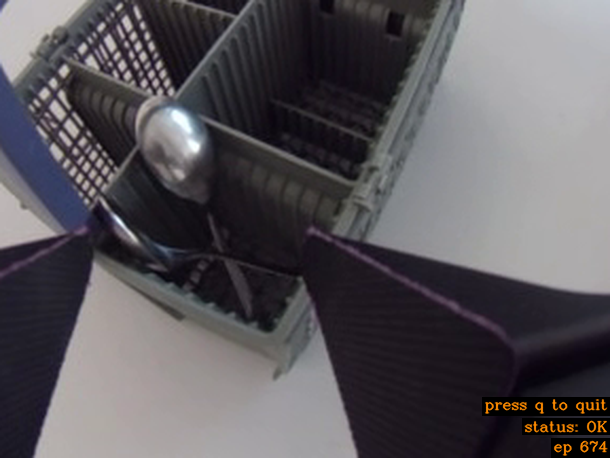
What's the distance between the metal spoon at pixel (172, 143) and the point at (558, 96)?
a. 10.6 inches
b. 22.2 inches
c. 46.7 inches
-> a. 10.6 inches
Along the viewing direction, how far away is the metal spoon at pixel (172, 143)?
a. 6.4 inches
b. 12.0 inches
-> a. 6.4 inches
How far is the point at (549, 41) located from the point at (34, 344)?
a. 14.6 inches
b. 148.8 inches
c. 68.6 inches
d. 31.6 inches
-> a. 14.6 inches
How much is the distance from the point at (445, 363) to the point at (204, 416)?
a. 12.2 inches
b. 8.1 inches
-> b. 8.1 inches
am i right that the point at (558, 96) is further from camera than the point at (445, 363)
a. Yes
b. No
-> a. Yes
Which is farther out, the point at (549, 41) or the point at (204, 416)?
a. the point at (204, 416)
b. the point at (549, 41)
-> b. the point at (549, 41)
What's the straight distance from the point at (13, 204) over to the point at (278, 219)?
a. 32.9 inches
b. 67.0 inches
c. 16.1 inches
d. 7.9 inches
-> d. 7.9 inches
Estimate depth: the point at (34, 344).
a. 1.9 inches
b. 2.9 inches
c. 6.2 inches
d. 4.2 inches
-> b. 2.9 inches
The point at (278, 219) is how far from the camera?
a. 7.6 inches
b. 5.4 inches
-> a. 7.6 inches
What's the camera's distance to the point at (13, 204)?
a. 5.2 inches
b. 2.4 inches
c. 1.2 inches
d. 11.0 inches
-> d. 11.0 inches
